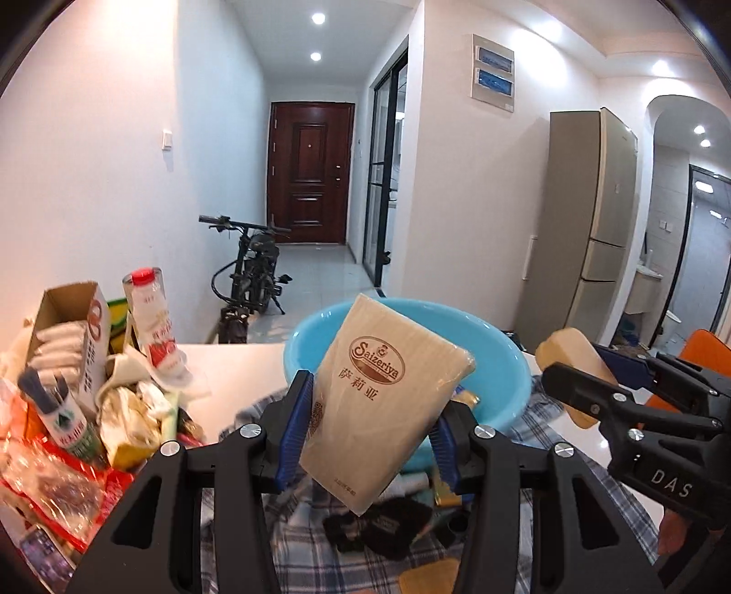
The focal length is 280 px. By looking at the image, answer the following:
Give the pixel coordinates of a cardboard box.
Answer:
[69, 329]

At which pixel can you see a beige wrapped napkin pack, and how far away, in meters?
(389, 366), 0.096 meters

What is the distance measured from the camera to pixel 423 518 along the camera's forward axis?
8.15 inches

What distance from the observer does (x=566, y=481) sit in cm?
4.8

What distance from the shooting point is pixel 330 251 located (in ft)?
12.416

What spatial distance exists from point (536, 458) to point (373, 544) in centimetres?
22.0

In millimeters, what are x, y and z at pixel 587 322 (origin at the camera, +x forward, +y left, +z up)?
(1420, -1476, -111)

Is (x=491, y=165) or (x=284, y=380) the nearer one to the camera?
(x=284, y=380)

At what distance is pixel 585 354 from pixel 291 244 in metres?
4.118

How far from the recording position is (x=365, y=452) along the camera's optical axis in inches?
3.57

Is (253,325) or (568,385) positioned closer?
(568,385)

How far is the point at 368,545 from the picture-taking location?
191mm

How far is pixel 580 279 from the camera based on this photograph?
51.05 inches

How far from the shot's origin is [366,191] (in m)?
3.027

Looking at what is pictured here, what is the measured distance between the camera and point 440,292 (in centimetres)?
172.2

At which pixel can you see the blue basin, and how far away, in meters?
[498,343], 0.364 meters

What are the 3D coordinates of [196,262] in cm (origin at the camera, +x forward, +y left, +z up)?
(142.9, 98.8, 25.7)

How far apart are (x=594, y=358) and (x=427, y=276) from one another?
5.155ft

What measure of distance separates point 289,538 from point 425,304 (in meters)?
0.385

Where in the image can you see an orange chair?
(704, 347)

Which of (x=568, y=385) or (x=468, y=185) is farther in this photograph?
(x=468, y=185)

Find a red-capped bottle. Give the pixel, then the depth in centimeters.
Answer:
(151, 311), 33.2 centimeters
